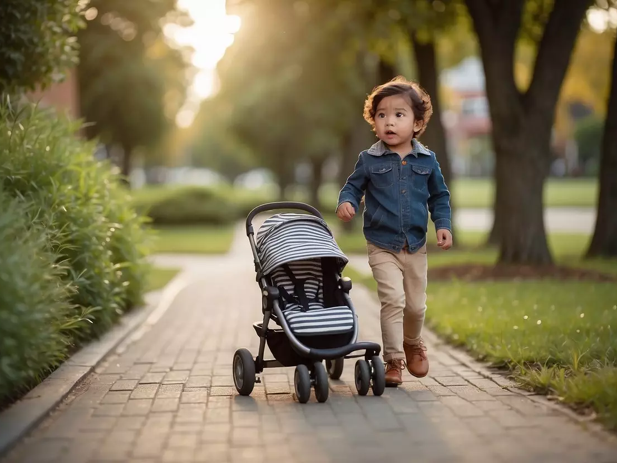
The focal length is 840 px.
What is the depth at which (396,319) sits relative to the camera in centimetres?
575

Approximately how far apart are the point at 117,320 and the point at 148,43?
1416 centimetres

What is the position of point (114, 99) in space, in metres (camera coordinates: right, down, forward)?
(-6.98, -4.75, 30.19)

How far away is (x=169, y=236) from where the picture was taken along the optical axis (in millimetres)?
25363

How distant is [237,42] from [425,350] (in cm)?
1530

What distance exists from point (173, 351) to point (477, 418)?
130 inches

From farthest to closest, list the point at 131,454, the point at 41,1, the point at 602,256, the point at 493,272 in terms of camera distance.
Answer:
the point at 602,256 > the point at 493,272 > the point at 41,1 > the point at 131,454

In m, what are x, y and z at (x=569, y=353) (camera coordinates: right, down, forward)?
(1.92, 0.90, 6.18)

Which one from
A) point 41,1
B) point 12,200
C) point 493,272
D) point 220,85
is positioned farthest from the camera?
point 220,85

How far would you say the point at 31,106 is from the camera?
8131 mm

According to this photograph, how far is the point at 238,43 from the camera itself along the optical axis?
2058 cm

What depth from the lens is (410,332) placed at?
6.00 m

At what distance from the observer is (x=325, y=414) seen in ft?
16.4

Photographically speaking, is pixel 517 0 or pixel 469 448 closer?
pixel 469 448

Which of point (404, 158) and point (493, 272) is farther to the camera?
point (493, 272)

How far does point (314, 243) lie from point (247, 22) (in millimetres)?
12580

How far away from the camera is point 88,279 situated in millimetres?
7261

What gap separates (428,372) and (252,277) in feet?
25.9

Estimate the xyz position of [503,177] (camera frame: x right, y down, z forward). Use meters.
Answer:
(3.06, -0.84, 13.25)

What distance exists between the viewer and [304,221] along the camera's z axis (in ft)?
19.1

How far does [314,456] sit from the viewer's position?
164 inches

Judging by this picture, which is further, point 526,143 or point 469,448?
point 526,143

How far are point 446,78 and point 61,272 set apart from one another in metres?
31.1
